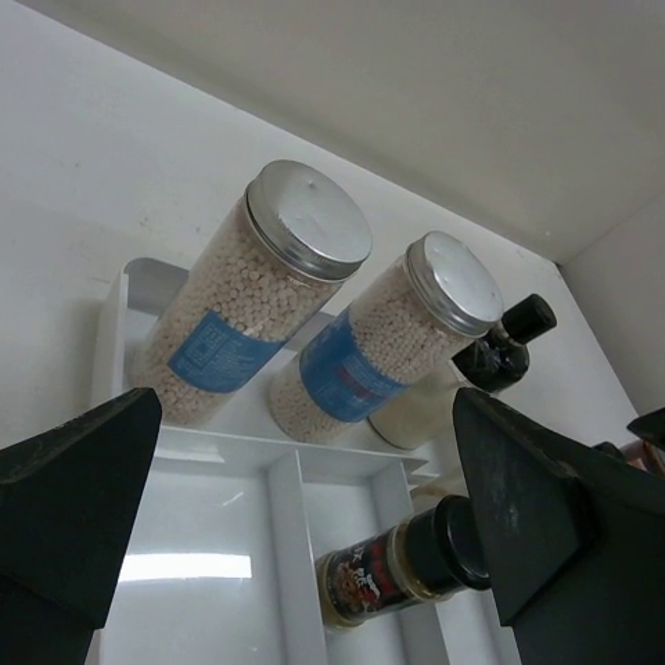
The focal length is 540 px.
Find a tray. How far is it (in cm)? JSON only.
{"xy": [240, 511], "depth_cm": 29.5}
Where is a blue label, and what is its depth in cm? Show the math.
Pixel: (341, 381)
Edge pixels: (317, 337), (373, 410)
Size in the image = √((373 − 317)² + (410 − 337)²) = 92 px
True size ≈ 5.4 cm
Depth = focal length × true size / size in the image = 540 × 5.4 / 92 = 31.7 cm
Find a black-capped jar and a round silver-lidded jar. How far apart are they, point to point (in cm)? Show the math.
Black-capped jar: at (424, 560), depth ≈ 23.5 cm
Round silver-lidded jar: at (293, 238), depth ≈ 20.8 cm
Gap across the image ≈ 14.6 cm
Depth gap = 23.5 − 20.8 = 2.7 cm
Total distance = √(gap across the image² + depth gap²) = √(14.6² + 2.7²) = 14.8 cm
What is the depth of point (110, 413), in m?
0.119
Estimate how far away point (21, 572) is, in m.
0.083
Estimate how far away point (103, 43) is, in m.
0.483
